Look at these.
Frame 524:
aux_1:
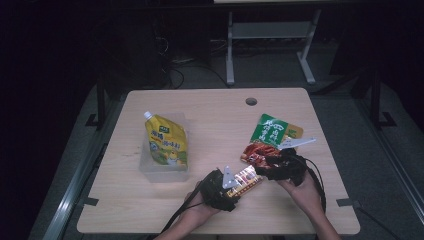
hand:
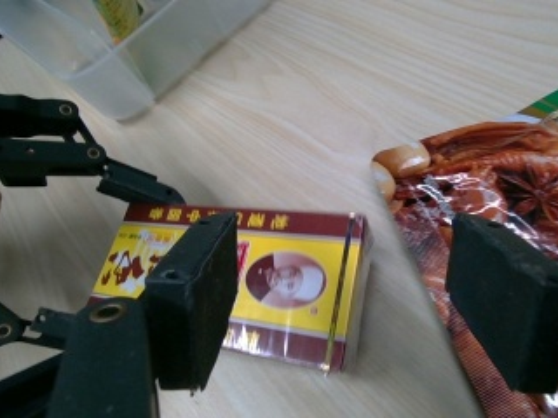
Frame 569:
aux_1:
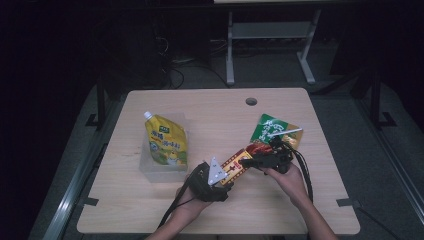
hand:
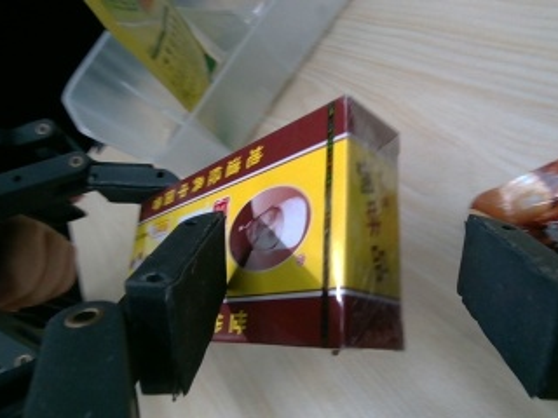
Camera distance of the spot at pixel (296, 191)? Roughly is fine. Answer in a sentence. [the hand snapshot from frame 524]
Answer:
I'd say 206 mm.
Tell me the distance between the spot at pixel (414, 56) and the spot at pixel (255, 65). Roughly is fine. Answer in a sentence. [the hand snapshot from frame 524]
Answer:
It comes to 112 mm.
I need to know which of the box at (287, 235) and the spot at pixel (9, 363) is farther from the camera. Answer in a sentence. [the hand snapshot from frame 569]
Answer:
The spot at pixel (9, 363) sits farther back.
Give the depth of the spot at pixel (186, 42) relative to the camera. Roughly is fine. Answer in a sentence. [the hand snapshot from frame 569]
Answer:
Its depth is about 285 mm.
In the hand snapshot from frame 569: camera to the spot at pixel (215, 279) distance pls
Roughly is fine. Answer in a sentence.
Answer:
It's about 87 mm away.
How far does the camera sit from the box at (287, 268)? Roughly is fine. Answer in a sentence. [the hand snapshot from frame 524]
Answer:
That's 149 mm.
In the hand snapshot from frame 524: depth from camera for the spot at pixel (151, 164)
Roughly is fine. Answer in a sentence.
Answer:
The camera is 259 mm from the spot at pixel (151, 164).
